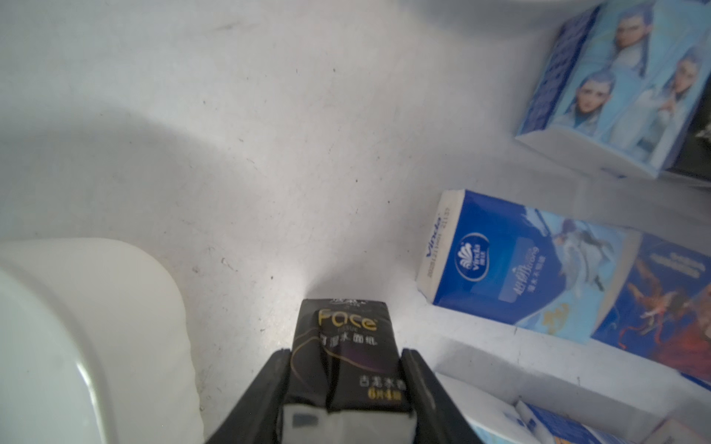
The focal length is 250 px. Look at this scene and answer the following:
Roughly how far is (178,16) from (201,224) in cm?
9.3

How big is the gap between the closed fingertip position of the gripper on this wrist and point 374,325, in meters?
0.017

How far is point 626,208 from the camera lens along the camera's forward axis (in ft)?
0.437

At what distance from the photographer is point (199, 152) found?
125 millimetres

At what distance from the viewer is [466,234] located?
107mm

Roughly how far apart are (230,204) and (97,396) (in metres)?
0.081

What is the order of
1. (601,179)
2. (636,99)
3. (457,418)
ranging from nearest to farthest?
(457,418), (636,99), (601,179)

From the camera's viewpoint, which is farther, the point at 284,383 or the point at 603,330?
the point at 603,330

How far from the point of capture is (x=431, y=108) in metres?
0.125

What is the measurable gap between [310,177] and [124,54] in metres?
0.104

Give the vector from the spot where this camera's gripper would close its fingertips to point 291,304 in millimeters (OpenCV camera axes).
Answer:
(-31, -8, 42)

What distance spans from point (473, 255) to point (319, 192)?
77 millimetres

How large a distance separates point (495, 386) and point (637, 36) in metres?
0.167

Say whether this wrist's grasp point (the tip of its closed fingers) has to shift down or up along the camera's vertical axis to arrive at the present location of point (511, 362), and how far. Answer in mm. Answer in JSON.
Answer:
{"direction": "down", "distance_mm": 25}

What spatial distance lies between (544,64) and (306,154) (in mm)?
126

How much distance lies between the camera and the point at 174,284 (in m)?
0.133

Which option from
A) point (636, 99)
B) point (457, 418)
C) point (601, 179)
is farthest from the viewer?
point (601, 179)

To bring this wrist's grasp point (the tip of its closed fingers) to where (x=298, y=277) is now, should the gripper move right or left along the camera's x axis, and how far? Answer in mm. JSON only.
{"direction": "left", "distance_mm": 27}

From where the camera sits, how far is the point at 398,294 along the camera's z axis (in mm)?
138

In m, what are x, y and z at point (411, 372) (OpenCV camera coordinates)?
(0.021, 0.046, 0.081)

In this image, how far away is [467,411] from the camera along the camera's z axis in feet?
0.396

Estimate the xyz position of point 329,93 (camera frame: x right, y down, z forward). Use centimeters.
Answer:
(-0.9, -5.9, 12.3)

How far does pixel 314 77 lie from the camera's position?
122 millimetres

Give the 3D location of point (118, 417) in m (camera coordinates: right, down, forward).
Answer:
(-0.074, 0.060, 0.081)

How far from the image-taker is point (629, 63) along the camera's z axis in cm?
9.9

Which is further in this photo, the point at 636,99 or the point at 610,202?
the point at 610,202

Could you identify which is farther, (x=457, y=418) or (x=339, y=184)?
(x=339, y=184)
